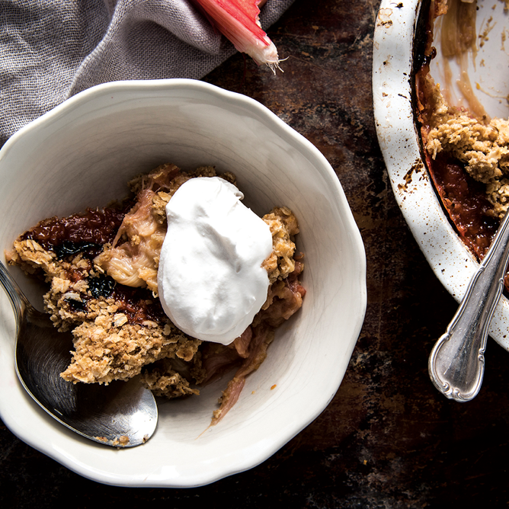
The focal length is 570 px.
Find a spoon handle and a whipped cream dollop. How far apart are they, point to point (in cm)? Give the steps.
Spoon handle: at (484, 291), depth: about 23.7 cm
Whipped cream dollop: at (213, 260), depth: about 21.2 cm
Offset across the image: about 10.9 cm
Depth offset = 23.7 - 21.2 = 2.5 cm
Distance = sqrt(offset across the image^2 + depth offset^2) = sqrt(10.9^2 + 2.5^2) = 11.2 cm
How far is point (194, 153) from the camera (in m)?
0.242
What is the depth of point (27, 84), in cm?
25.8
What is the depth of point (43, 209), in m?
0.236
